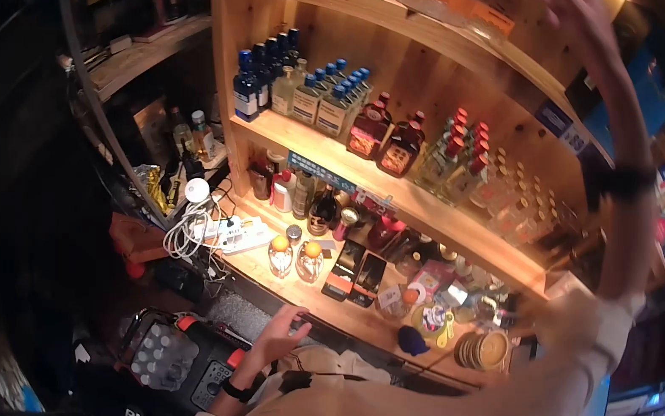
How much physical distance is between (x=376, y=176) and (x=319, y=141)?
0.162 m

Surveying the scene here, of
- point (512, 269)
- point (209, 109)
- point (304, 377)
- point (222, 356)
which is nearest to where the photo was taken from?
point (304, 377)

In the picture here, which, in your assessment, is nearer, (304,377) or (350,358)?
(304,377)

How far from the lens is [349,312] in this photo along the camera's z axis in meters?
0.790

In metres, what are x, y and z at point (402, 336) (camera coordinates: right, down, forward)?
(0.227, 0.416, 0.743)

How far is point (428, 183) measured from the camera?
0.577 m

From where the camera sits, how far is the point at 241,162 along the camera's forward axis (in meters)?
0.786

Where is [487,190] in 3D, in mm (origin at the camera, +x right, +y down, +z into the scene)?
(397, -48, 580)

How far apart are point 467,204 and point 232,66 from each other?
672mm

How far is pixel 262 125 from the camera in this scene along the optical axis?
1.974 feet

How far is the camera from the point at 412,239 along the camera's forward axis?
0.759 meters

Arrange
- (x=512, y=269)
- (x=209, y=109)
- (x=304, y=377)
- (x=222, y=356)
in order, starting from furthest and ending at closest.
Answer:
1. (x=209, y=109)
2. (x=222, y=356)
3. (x=512, y=269)
4. (x=304, y=377)

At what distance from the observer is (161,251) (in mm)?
994

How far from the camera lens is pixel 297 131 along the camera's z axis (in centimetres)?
60.7

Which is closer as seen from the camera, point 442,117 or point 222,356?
point 442,117

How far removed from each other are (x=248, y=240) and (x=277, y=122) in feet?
1.274

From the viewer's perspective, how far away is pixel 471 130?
569mm

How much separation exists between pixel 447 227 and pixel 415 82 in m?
0.368

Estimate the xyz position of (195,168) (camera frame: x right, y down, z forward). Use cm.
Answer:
(-45.7, -13.3, 77.3)

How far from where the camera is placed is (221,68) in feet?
1.544

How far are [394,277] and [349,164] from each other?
0.466m

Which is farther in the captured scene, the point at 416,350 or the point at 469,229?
the point at 416,350

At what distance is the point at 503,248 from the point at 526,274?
0.107 meters
